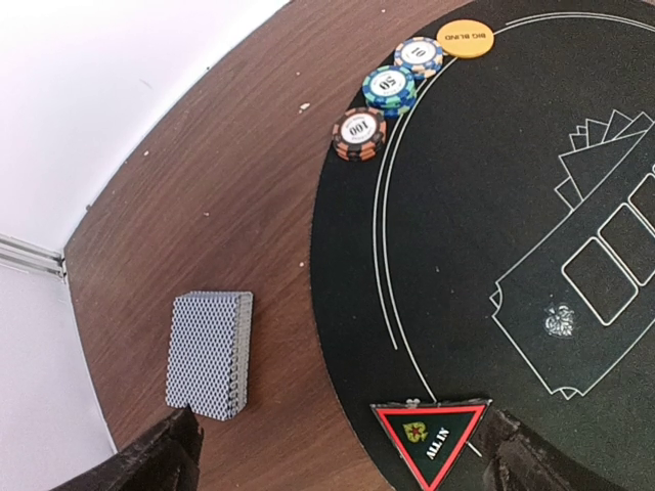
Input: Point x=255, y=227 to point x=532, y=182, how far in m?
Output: 0.203 metres.
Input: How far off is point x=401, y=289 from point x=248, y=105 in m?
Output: 0.234 metres.
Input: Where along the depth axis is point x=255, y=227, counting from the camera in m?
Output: 0.263 metres.
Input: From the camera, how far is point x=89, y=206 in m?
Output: 0.413 metres.
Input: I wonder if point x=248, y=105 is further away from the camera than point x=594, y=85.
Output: Yes.
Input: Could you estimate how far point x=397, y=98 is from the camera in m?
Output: 0.230 metres.
